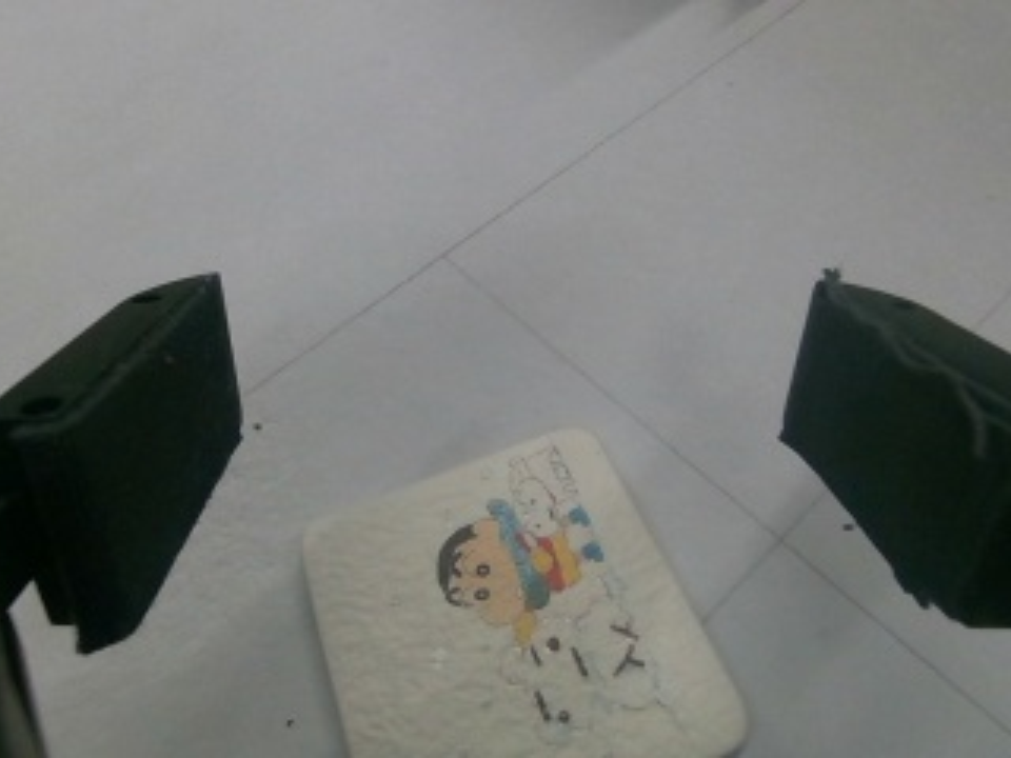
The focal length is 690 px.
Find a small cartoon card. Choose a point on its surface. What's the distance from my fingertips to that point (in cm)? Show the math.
Where the fingertips would meet: pixel (498, 349), depth ≈ 10.8 cm
Small cartoon card: pixel (516, 645), depth ≈ 11.1 cm
Forward = object depth - fingertip depth = 11.1 - 10.8 = 0.3 cm
Right of the fingertips ≈ 0.3 cm
Down from the fingertips ≈ 4.8 cm
Total distance = sqrt(forward^2 + right^2 + down^2) = sqrt(0.3^2 + 0.3^2 + 4.8^2) = 4.8 cm
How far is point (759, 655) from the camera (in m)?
0.112
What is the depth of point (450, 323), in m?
0.152
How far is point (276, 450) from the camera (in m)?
0.140
